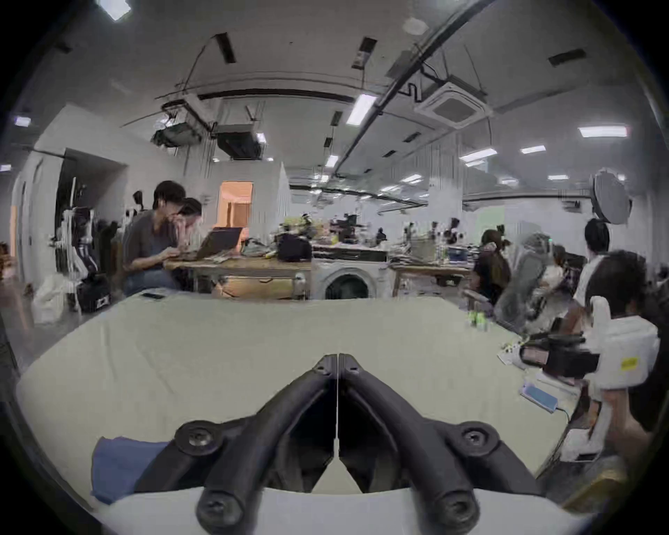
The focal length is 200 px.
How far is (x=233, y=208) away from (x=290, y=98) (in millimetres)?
3927

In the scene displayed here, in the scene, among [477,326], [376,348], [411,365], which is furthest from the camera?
[477,326]

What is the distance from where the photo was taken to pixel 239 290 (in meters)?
1.504

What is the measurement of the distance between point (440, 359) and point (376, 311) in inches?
18.61

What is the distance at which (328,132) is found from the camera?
22.026 feet

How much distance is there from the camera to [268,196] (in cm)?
567.9

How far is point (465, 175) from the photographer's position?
616.9 centimetres

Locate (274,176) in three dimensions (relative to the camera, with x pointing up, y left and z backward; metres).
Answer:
(2.883, 1.898, -5.607)

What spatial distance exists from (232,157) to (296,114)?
270.7 cm

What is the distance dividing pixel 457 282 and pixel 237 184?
6582 mm

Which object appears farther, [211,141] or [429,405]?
[211,141]

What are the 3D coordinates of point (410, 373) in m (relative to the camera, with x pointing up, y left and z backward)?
(-0.313, -0.224, -0.509)

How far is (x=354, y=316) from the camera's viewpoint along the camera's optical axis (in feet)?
3.056

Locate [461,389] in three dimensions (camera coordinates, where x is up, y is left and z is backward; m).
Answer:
(-0.341, -0.356, -0.417)

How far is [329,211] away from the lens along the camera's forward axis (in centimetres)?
830.8

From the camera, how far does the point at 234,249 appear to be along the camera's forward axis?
56.05 inches

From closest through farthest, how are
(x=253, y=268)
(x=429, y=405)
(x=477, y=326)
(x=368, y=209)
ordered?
(x=429, y=405) < (x=477, y=326) < (x=253, y=268) < (x=368, y=209)

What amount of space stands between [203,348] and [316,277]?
975 mm

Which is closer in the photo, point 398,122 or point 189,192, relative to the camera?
point 189,192

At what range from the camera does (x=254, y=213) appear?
18.583 feet

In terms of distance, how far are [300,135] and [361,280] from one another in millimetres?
7793

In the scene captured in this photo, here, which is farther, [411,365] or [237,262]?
[237,262]

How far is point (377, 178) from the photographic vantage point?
848.0 cm
